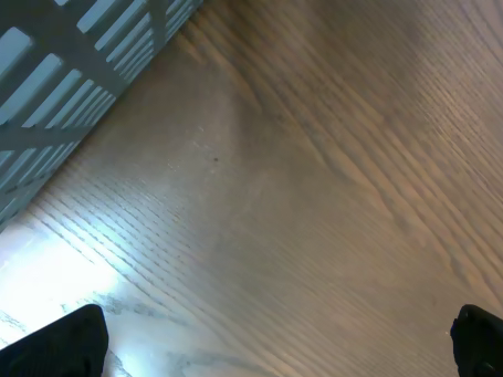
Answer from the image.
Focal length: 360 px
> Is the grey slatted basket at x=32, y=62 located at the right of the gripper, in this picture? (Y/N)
N.
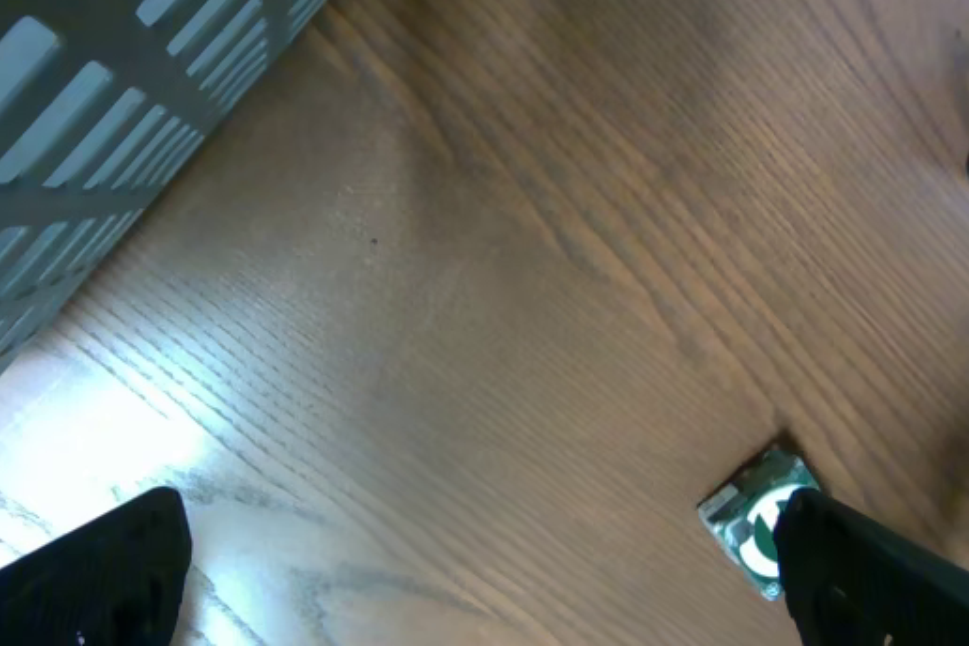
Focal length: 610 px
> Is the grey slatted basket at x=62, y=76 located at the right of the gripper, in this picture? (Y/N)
N.
